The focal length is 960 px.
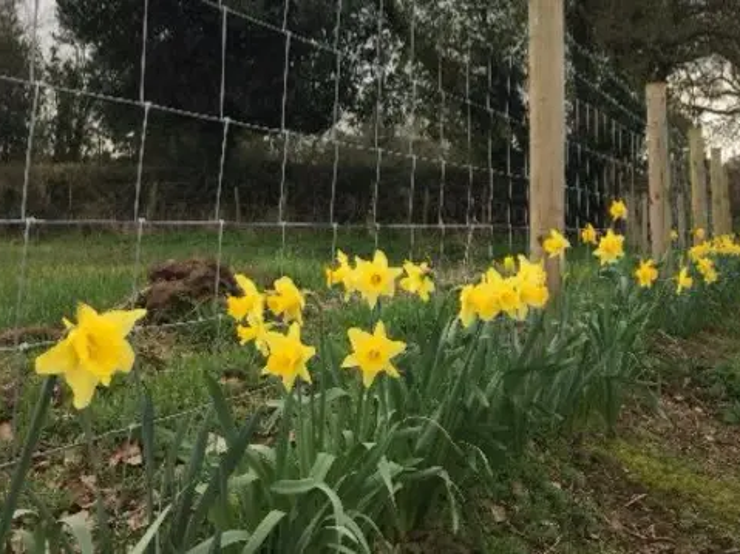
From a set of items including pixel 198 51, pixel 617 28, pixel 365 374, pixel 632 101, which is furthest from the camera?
pixel 617 28

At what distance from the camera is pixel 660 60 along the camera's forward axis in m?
16.4

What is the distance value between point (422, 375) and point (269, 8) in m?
4.68

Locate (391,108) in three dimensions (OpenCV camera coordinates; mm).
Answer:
(137, -1068, 6065)

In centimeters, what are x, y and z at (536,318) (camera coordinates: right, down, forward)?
(51, 13, 291)

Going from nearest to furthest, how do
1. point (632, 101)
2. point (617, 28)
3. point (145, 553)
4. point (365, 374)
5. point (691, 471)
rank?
point (145, 553) < point (365, 374) < point (691, 471) < point (632, 101) < point (617, 28)

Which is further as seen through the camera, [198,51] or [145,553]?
[198,51]

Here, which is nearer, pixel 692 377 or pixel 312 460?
pixel 312 460

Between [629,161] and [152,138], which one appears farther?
[629,161]

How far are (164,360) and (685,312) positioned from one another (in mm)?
3709

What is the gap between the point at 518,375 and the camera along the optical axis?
8.73 feet

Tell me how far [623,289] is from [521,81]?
15.1ft

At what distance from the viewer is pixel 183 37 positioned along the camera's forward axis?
6.12m

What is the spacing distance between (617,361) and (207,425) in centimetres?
245

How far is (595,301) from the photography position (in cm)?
449

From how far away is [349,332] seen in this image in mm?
1928

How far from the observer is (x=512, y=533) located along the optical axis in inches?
102

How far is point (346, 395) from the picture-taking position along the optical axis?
232 centimetres

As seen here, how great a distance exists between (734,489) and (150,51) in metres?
4.35

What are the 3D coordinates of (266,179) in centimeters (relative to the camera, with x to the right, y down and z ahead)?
(-73, -69, 677)

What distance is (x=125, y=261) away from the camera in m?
4.93

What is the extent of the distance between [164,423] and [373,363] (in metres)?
1.03

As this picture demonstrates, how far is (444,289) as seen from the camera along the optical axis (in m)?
4.16
